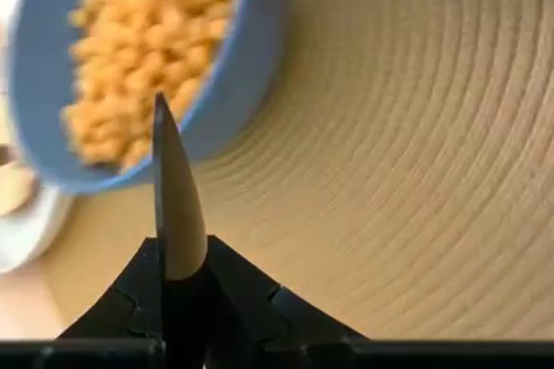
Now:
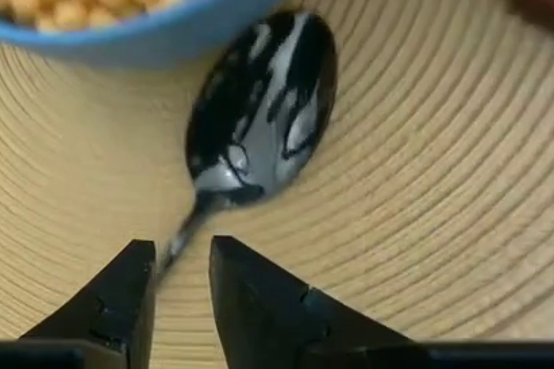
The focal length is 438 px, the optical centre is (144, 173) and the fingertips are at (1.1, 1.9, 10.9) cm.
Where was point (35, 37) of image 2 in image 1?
[120, 175]
